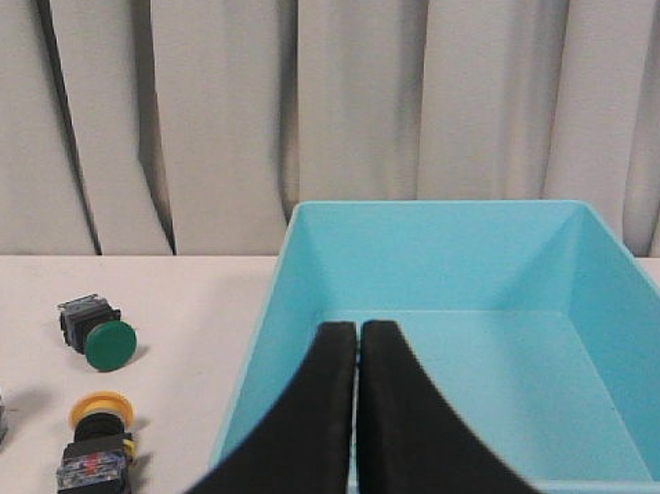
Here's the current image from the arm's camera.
**Estimate the camera's range to the box at x=263, y=359.**
approx. 15.0 in

**Depth to the surface at x=130, y=301, please.**
approx. 24.8 in

**Estimate the distance that separates the box at x=263, y=359 and the surface at x=54, y=327.**
approx. 11.3 in

**If you measured straight from the surface at x=130, y=301 to the surface at x=33, y=111 with a ruler, what would you get?**
approx. 7.9 in

**Which object has the greater depth, the surface at x=54, y=327 or the surface at x=627, y=255?**
the surface at x=54, y=327

**Could you work out the distance between the surface at x=627, y=255 and the surface at x=416, y=108?**
approx. 10.1 in

**Looking at this photo, what's the depth of the surface at x=568, y=323?**
approx. 22.0 in

